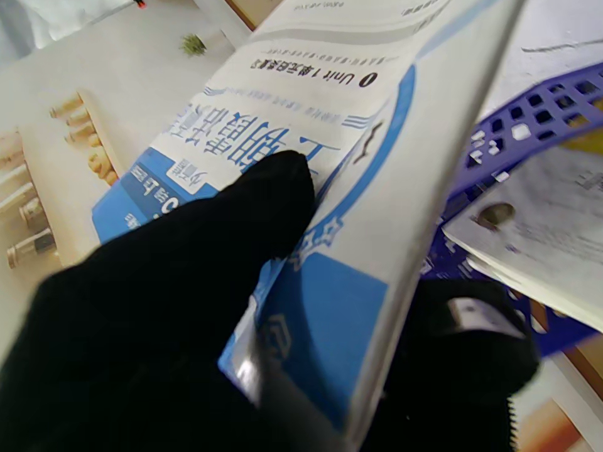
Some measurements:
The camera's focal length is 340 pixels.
depth margin the point at (92, 100) over the point at (589, 44)	63 cm
depth margin the point at (65, 104) over the point at (584, 24)	63 cm
depth margin the point at (19, 236) over the point at (574, 396)	25 cm
measured depth of the point at (42, 53)	104 cm
the point at (19, 236) / the point at (92, 100) distance	41 cm
